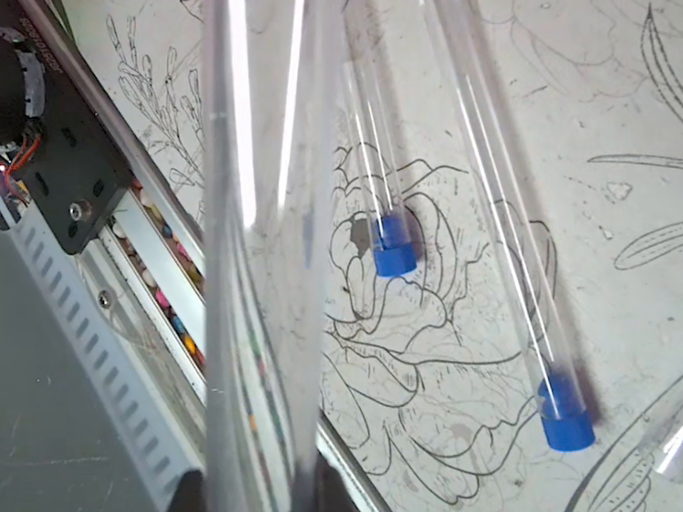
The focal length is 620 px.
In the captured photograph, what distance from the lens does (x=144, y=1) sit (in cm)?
29.4

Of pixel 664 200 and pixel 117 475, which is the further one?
pixel 117 475

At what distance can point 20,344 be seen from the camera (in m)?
0.41

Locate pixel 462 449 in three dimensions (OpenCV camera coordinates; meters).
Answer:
(0.045, 0.068, 0.270)

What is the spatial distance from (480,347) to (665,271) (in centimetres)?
6.8

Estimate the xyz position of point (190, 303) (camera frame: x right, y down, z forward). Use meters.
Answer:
(-0.081, 0.022, 0.325)

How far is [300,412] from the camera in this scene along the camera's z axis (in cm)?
8.6

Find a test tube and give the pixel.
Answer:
(269, 91)

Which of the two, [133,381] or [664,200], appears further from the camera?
[133,381]

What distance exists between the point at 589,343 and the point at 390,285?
0.07 meters

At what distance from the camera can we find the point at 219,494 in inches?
3.56

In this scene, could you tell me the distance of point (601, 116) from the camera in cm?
21.4

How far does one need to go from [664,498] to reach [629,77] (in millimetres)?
131

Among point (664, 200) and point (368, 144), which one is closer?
point (664, 200)

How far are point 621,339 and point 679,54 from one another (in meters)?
0.09

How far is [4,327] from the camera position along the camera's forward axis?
0.41 metres

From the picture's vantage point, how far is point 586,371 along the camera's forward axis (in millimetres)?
239

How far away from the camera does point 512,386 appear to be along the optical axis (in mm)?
253
